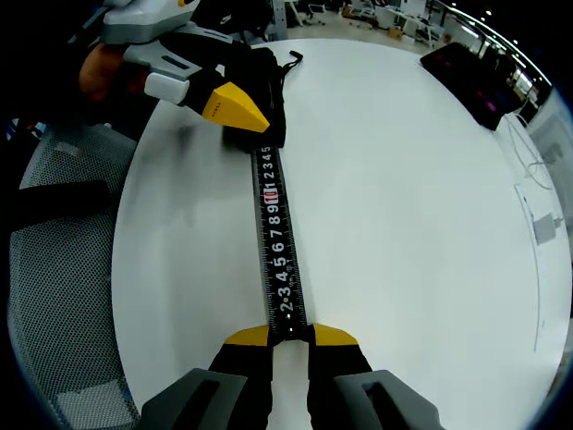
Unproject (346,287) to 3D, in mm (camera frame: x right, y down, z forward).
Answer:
(42, 51, 128)

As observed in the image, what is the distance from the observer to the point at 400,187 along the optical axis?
154 mm

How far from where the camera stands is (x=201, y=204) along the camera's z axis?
164 mm

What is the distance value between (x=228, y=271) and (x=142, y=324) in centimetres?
10.8

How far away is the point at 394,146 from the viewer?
0.562ft

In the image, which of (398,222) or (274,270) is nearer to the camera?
(274,270)

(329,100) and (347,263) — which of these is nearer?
(347,263)

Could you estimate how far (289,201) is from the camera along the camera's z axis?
0.512 ft

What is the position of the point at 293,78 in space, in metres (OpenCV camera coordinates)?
(0.008, -0.194, 0.229)

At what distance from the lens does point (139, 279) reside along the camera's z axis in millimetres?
142

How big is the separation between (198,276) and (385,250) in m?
0.148

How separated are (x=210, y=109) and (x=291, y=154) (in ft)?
0.271

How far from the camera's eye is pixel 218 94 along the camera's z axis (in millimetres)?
118

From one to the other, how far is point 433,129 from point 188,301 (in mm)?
327

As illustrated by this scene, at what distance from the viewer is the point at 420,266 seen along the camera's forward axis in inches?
4.98

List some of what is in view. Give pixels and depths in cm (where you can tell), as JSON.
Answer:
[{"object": "mesh office chair", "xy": [58, 271]}, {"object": "blade", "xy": [277, 237], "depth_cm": 12.5}]

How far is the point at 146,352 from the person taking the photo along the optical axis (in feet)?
0.371

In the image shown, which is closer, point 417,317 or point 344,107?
point 417,317
